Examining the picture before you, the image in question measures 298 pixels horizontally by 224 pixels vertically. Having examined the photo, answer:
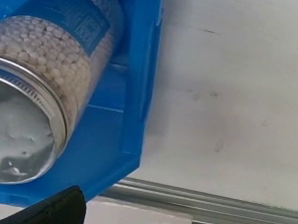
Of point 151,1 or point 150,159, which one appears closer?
point 151,1

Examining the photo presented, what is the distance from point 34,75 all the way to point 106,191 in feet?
0.785

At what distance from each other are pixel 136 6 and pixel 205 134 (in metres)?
0.144

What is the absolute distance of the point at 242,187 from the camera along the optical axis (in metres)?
0.368

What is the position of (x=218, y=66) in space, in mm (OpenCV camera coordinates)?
(55, -35, 310)

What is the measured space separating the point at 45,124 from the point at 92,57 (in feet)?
0.209

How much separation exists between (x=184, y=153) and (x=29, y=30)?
0.645 ft

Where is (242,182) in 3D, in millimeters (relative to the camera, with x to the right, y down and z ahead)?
(89, 67, 365)

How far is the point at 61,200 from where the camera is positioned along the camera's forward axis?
0.443 ft

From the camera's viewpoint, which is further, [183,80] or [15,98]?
[183,80]

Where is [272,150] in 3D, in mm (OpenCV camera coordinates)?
(111, 34, 342)

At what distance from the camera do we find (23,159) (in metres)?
0.177

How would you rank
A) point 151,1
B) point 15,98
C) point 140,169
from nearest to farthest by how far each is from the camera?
point 15,98, point 151,1, point 140,169

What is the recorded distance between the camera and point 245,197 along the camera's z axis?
37.5 centimetres

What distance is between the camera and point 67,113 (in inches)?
7.14

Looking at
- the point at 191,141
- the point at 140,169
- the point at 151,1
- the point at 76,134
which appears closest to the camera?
the point at 151,1

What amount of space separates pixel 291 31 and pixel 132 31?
0.400 feet

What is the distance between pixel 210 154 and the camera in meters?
0.354

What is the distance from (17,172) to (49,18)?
79 millimetres

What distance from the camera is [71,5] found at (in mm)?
232

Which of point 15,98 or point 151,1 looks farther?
point 151,1

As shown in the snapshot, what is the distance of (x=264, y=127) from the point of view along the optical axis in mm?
331

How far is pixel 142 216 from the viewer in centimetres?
39.8
